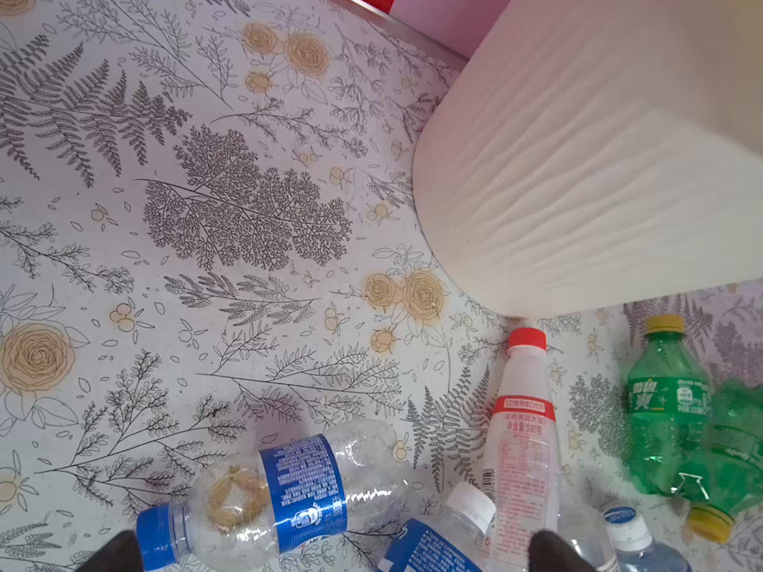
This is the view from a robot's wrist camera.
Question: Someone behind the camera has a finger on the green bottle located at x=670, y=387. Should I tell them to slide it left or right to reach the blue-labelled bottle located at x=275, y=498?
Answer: Left.

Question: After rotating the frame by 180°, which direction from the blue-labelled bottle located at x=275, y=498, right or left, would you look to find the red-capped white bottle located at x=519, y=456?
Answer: Left.

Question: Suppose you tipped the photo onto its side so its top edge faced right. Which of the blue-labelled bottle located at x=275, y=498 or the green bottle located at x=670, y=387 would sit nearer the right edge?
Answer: The green bottle.

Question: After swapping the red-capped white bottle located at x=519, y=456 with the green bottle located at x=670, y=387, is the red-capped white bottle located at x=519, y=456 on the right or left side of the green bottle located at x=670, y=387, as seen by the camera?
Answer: Right.

